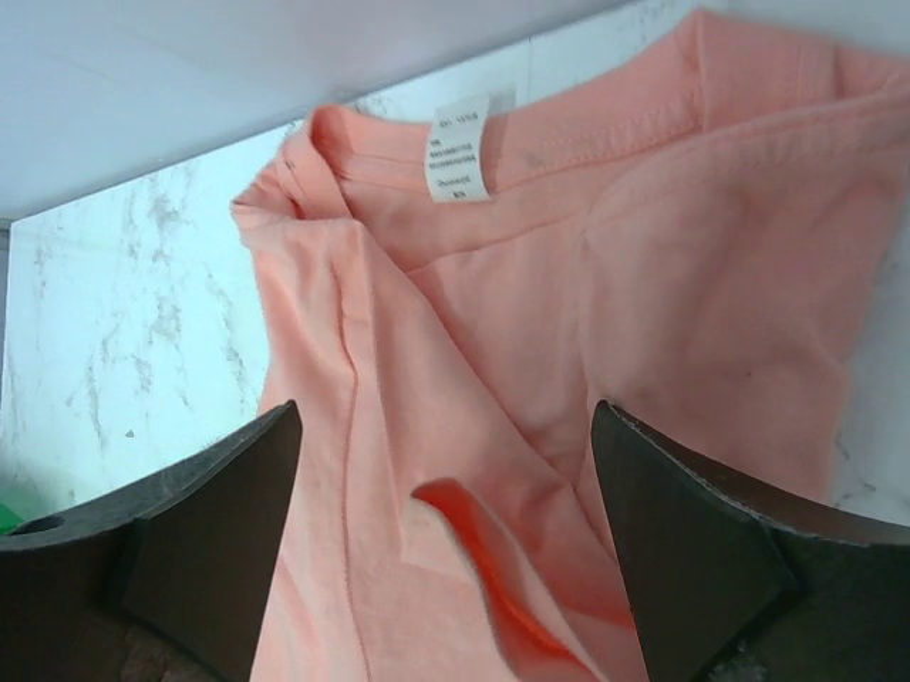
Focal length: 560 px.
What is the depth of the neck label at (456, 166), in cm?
20.6
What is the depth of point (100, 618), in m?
0.066
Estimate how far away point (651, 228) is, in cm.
13.2
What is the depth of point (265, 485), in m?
0.122
